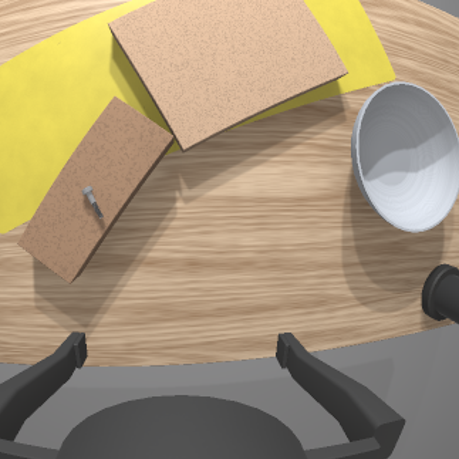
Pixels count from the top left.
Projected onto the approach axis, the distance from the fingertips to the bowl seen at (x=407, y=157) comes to 222mm.
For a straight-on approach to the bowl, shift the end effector 309mm to the right and 141mm up.
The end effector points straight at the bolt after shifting 89mm to the left and 72mm up.
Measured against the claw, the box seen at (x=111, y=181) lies left.
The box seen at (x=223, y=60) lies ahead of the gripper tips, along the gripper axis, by 188mm.
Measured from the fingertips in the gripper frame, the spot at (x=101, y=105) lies 93mm to the left, 183mm up and 216mm forward.
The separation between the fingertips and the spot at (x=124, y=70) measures 321mm.
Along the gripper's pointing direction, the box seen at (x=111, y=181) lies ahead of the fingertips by 173mm.
